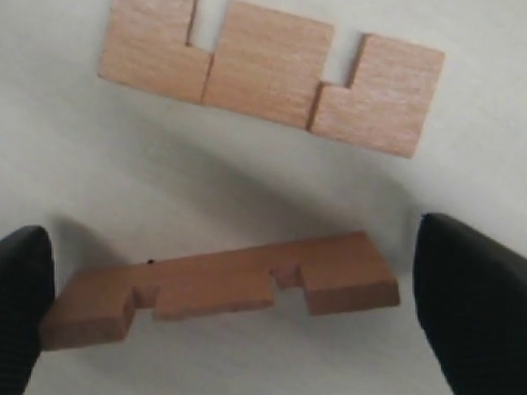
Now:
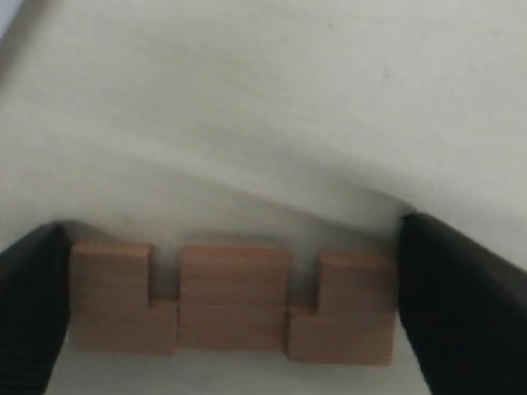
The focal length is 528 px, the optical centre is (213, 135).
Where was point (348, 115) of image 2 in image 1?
out of view
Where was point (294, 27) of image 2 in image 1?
out of view
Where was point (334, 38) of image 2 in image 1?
out of view
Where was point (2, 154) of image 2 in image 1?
out of view
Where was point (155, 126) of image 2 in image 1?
out of view
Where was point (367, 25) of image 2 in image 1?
out of view
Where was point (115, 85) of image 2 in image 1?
out of view
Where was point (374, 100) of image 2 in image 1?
out of view
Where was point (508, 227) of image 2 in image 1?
out of view
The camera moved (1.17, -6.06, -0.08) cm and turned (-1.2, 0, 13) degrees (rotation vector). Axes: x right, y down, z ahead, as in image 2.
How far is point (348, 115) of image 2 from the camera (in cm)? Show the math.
Same point in image 1: out of view, so can't triangulate
Estimated depth ~ 11.6 cm
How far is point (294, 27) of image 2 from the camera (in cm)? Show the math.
Same point in image 1: out of view, so can't triangulate
Estimated depth ~ 11.3 cm
